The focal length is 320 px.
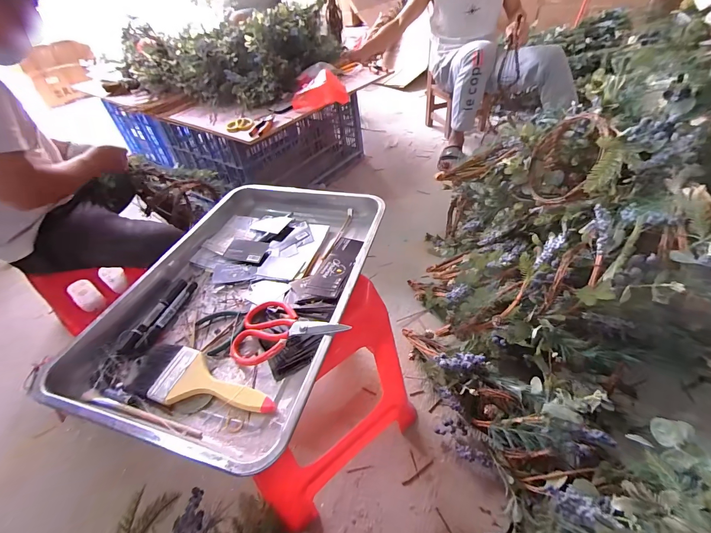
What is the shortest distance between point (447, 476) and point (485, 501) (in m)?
0.082

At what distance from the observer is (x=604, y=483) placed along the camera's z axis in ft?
1.712

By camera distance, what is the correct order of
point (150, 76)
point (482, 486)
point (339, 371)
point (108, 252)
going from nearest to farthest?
point (482, 486) < point (339, 371) < point (108, 252) < point (150, 76)

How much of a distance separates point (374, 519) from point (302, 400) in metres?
0.520

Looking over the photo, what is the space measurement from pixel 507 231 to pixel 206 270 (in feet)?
2.826

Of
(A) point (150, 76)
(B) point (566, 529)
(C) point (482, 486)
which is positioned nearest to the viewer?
(B) point (566, 529)

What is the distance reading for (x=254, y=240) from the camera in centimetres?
62.2

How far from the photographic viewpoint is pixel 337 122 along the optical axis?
1.652 m

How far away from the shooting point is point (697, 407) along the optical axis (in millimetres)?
763

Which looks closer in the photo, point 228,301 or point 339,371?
point 228,301

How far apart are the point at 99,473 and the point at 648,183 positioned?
1.520 m

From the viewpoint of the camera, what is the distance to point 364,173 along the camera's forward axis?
175.5 centimetres

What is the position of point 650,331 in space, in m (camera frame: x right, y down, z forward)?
(0.601, 0.132, 0.652)

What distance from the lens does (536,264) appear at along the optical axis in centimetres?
70.9

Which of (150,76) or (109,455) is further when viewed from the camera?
(150,76)

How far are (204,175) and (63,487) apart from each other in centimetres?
95.7

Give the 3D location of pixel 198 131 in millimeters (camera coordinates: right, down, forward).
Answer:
(-635, -547, 1297)

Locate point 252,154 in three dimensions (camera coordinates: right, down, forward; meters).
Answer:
(-0.406, -0.442, 1.259)

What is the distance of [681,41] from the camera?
67.7 centimetres

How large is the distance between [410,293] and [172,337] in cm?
80.1

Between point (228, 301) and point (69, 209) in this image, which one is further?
point (69, 209)

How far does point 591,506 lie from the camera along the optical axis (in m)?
0.456

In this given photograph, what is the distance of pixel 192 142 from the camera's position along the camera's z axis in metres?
1.376
